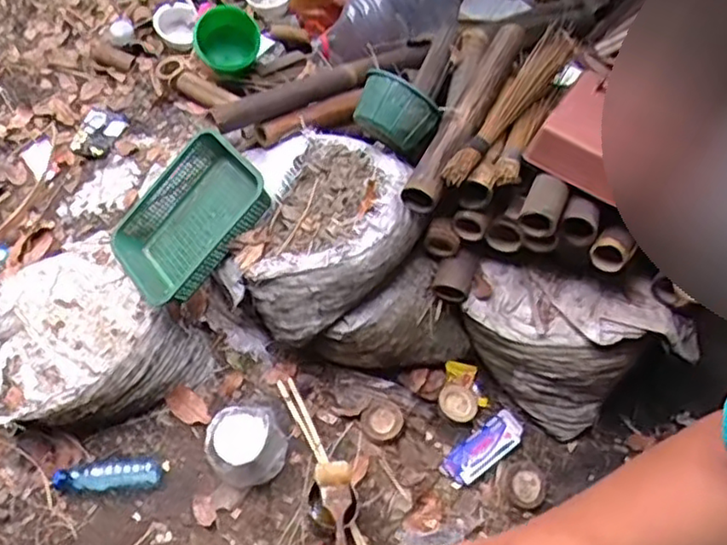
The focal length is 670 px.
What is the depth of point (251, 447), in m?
1.341
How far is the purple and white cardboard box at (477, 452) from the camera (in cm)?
148.7
